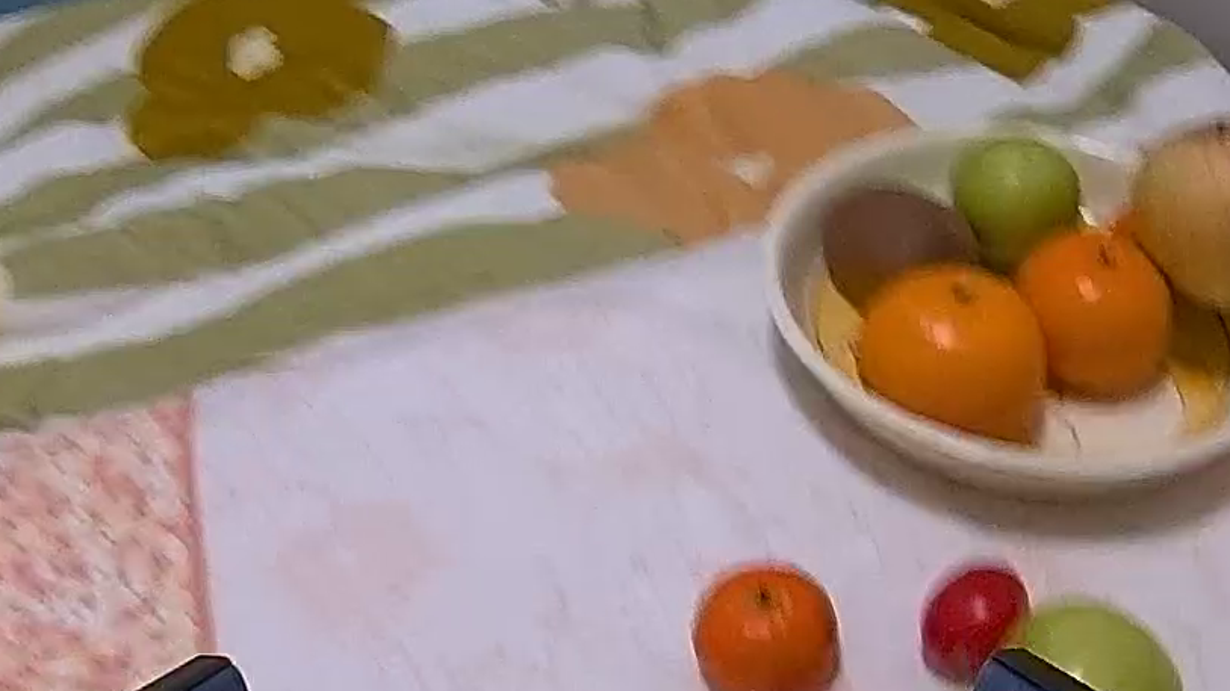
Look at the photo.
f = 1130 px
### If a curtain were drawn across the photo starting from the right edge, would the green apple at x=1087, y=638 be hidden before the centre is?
Yes

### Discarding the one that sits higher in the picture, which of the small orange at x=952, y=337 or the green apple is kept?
The green apple

